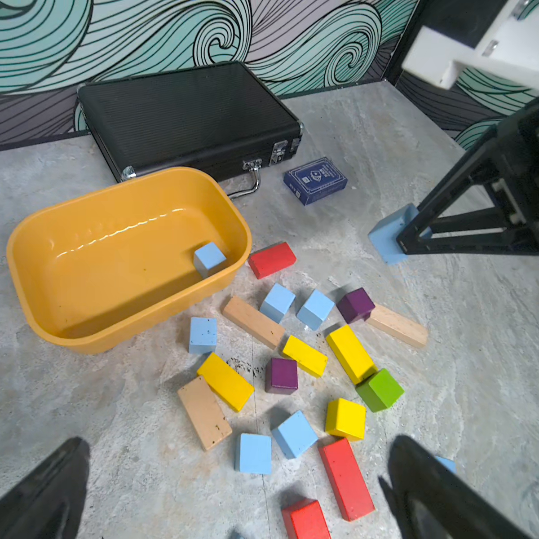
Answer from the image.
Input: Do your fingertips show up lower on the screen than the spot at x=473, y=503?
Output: No.
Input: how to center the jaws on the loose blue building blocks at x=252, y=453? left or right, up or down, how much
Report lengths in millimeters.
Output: Move the gripper 13 millimetres right and 178 millimetres down.
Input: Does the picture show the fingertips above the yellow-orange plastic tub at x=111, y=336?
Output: No.
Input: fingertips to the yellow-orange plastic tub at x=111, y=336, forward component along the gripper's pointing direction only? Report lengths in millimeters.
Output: It's 173 millimetres.
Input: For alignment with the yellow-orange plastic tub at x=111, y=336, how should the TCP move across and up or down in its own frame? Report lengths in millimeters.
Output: To line the gripper up with the yellow-orange plastic tub at x=111, y=336 in its own frame, it should move 122 millimetres left and 94 millimetres down.
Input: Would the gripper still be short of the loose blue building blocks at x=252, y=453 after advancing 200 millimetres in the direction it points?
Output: No
